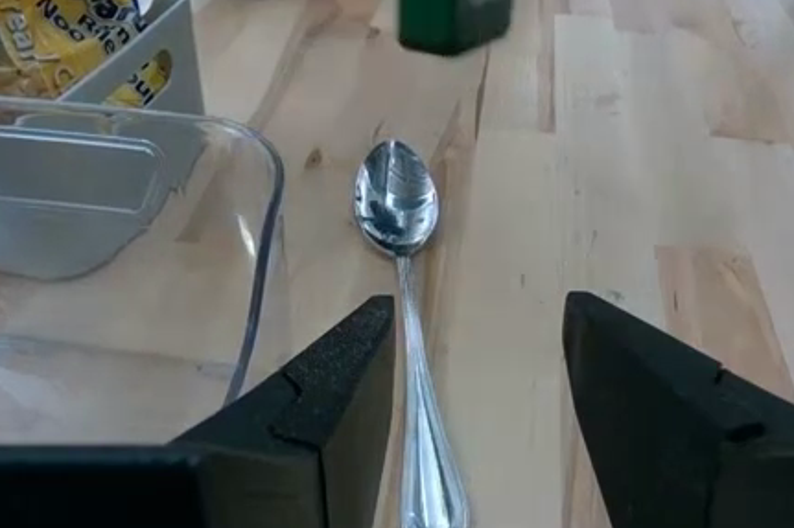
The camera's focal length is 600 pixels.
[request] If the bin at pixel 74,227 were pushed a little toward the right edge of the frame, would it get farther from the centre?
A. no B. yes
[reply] A. no
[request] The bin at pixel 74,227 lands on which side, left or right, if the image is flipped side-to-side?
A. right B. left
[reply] A. right
